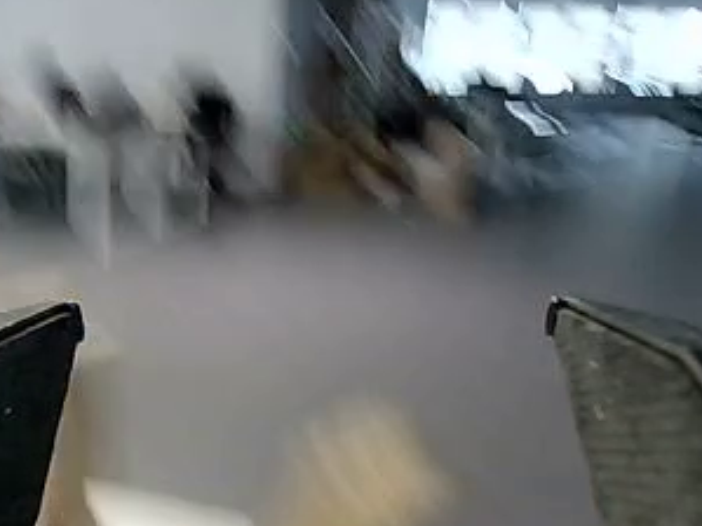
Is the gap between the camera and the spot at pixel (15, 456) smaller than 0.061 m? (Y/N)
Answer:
N
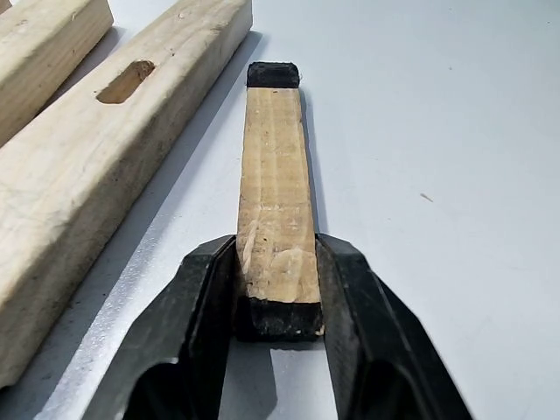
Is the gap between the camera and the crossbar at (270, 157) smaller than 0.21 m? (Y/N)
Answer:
Y
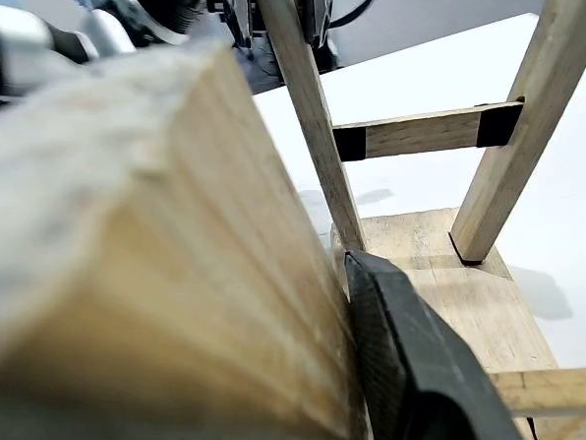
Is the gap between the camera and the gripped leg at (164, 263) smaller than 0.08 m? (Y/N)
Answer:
Y
